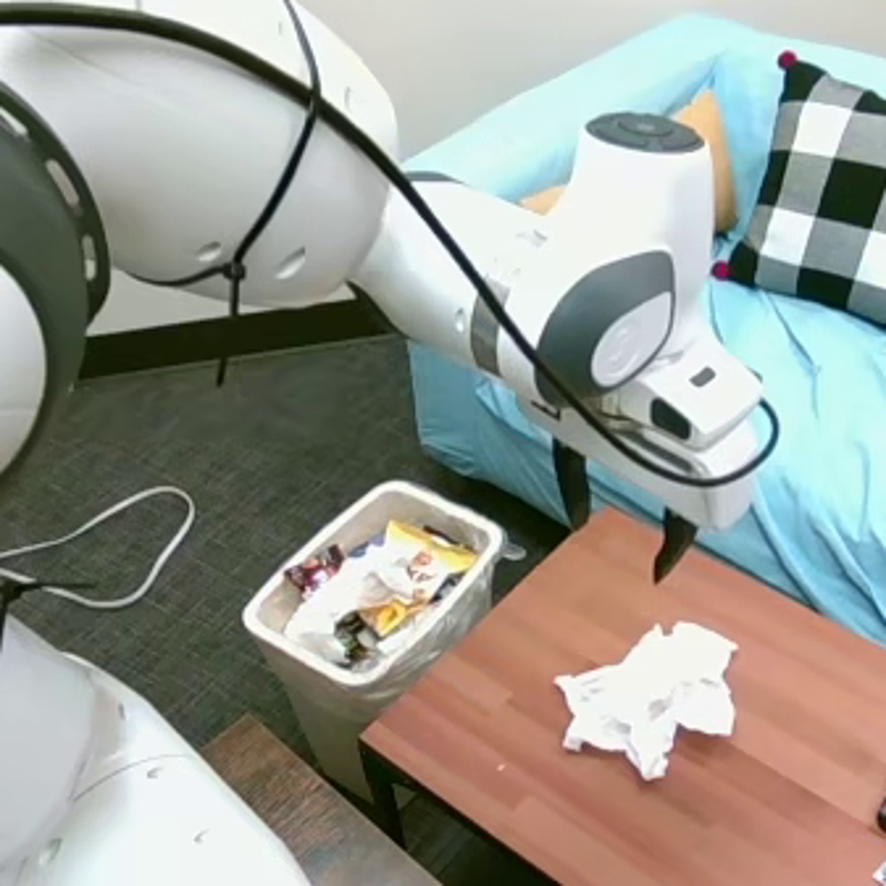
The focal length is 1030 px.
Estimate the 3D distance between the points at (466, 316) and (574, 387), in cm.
7.3
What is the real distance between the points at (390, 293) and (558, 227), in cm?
10.6
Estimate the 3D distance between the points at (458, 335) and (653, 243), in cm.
12.0
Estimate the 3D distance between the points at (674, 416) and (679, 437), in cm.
2.1
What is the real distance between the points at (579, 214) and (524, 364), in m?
0.086
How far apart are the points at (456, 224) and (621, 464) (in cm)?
23.2
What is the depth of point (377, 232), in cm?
37.9
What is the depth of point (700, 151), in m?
0.574
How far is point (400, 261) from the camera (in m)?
0.585
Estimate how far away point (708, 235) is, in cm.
61.1
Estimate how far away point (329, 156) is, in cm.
34.7
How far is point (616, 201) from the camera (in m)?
0.559
